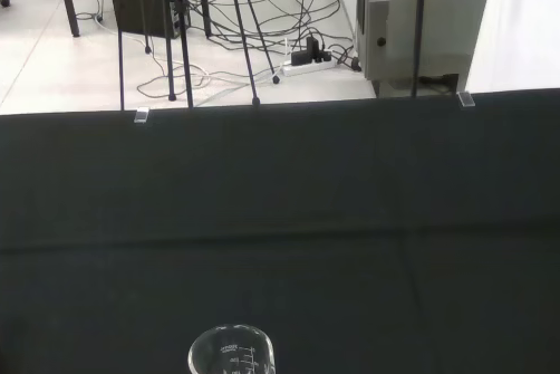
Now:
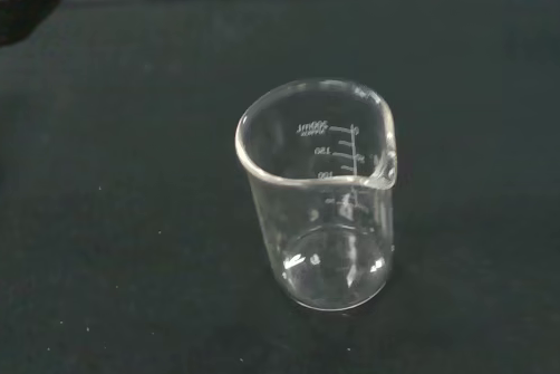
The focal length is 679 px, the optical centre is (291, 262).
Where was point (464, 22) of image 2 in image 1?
[319, 266]
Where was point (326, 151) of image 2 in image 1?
[236, 360]
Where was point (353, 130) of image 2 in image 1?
[251, 349]
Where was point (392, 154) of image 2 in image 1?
[272, 368]
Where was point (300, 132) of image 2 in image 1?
[222, 350]
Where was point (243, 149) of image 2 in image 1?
[192, 364]
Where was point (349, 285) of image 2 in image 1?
out of view
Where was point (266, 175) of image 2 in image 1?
out of view
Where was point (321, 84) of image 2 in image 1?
[234, 327]
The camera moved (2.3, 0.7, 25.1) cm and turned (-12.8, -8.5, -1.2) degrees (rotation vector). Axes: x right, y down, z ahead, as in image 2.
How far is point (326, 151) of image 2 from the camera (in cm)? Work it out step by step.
Same point in image 1: (236, 360)
Lens distortion: small
With the camera's turn undone = (236, 360) rotated by (12.8, 8.5, 1.2) degrees = (337, 207)
Disparity in y = 207 − 151 = 56 px
Pixels from centre = 207 − 262 = -55 px
Depth = (focal length × move down − pixels from centre × move ahead) ÷ disparity = (679 × 0.7 − (-55) × 25.1) ÷ 56 = (475.3 − (-1380.5)) ÷ 56 = 1855.8 ÷ 56 = 33.1 cm
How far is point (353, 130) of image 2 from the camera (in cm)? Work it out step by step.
Same point in image 1: (251, 349)
Lens distortion: small
With the camera's turn undone = (251, 349) rotated by (12.8, 8.5, 1.2) degrees = (352, 197)
Disparity in y = 197 − 130 = 67 px
Pixels from centre = 197 − 262 = -65 px
Depth = (focal length × move down − pixels from centre × move ahead) ÷ disparity = (679 × 0.7 − (-65) × 25.1) ÷ 67 = (475.3 − (-1631.5)) ÷ 67 = 2106.8 ÷ 67 = 31.4 cm
